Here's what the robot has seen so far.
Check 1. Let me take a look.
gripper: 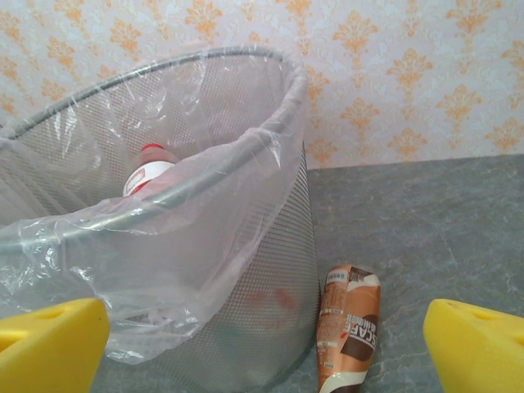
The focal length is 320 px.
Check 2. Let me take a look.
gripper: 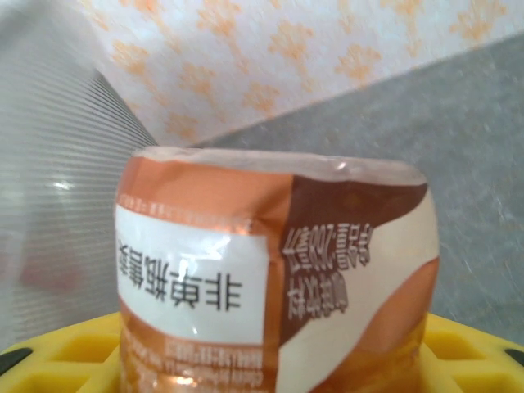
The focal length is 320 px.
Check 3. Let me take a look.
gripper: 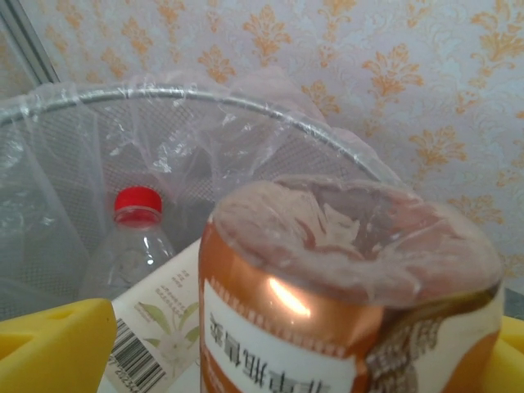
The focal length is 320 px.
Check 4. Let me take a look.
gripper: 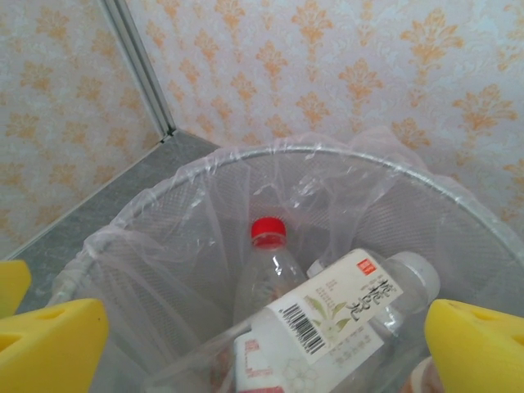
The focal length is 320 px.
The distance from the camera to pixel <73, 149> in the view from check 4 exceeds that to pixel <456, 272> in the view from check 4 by seventeen inches.
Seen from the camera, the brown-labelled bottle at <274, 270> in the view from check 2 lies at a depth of two inches.
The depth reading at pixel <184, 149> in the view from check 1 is fifteen inches.
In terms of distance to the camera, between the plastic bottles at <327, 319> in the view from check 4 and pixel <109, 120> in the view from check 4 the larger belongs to pixel <109, 120> in the view from check 4.
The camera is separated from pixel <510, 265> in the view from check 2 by ten inches.
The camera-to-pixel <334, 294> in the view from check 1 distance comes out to thirteen inches.
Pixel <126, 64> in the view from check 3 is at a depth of twenty inches.
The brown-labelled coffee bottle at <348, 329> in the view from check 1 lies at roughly twelve inches from the camera.
